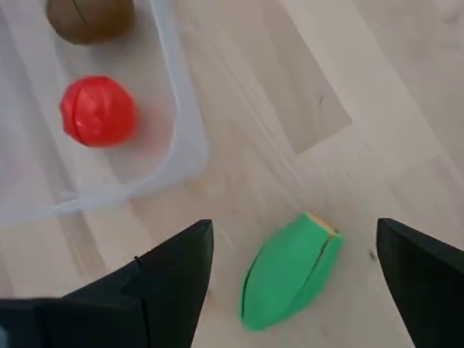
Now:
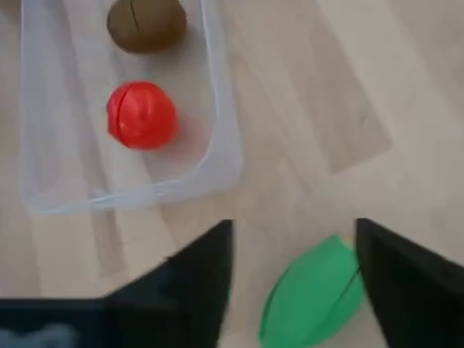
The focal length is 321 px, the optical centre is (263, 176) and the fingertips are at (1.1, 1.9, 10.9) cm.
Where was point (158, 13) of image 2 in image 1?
out of view
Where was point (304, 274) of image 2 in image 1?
[277, 253]
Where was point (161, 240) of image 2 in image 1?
[135, 234]
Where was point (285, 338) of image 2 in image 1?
[263, 314]
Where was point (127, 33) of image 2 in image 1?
[70, 22]
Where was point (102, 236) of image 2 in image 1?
[74, 238]
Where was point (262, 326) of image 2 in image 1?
[241, 305]
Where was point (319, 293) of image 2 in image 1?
[292, 270]
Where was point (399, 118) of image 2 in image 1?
[355, 95]
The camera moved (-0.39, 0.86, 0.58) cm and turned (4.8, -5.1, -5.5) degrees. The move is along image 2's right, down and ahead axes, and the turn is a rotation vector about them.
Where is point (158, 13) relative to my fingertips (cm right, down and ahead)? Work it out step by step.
In image 1: out of view, so can't triangulate
Depth by eye ≈ 25.6 cm
Right of the camera ≈ -8.5 cm
Down from the camera ≈ -13.1 cm
Offset = (right, down, depth) - fingertips = (-8.5, -13.1, 25.6) - (1.1, 1.9, 10.9) = (-9.6, -15.0, 14.7) cm
Between the fingers? no
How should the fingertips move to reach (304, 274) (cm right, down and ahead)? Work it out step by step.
In image 1: (277, 253)
Lens distortion: small
With the camera's turn undone = (277, 253) rotated by (-4.8, 5.1, 5.5) degrees = (297, 285)
Disparity in y = 285 - 274 = 11 px
Pixels from centre = 285 - 176 = 109 px
Depth = (focal length × move down - pixels from centre × move ahead) / disparity = (321 × 0.86 - 109 × 0.58) / 11 = (276.06 - 63.22) / 11 = 212.84 / 11 = 19.3 cm
Right of the camera = (x - centre x) × depth / focal length = (304 - 263) × 19.3 / 321 = 2.5 cm
Down from the camera = (y - centre y) × depth / focal length = (274 - 176) × 19.3 / 321 = 5.9 cm
Offset = (right, down, depth) - fingertips = (2.5, 5.9, 19.3) - (1.1, 1.9, 10.9) = (1.4, 4.0, 8.4) cm
Between the fingers? no
